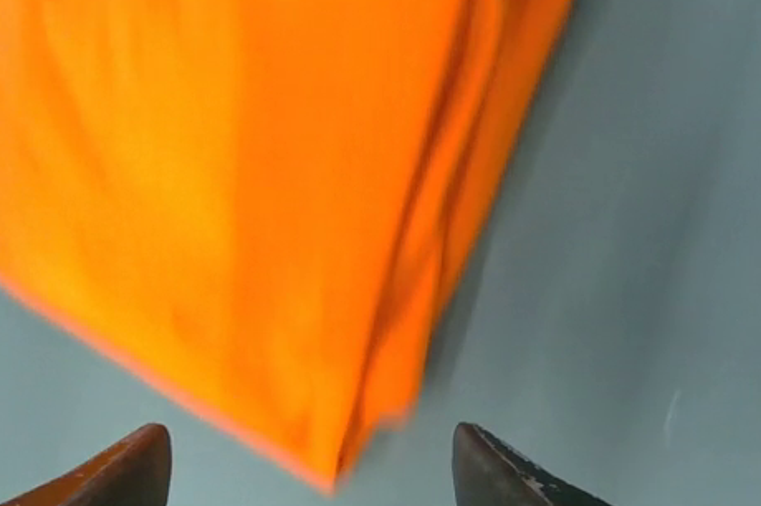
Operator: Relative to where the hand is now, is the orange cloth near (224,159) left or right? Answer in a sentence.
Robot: I'm going with left.
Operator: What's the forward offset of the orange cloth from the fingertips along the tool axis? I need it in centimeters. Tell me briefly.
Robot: Close to 8.3 centimetres.
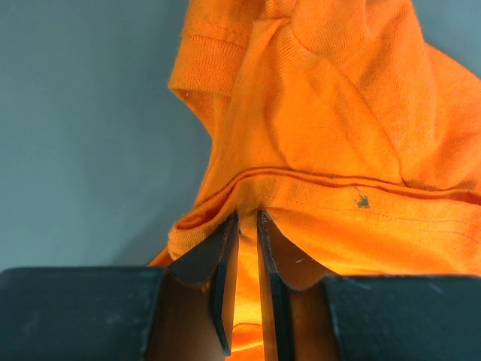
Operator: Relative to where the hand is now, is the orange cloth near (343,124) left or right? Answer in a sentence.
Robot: I'm going with right.
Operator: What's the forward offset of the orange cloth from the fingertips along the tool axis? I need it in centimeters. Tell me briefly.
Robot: Close to 1.6 centimetres.
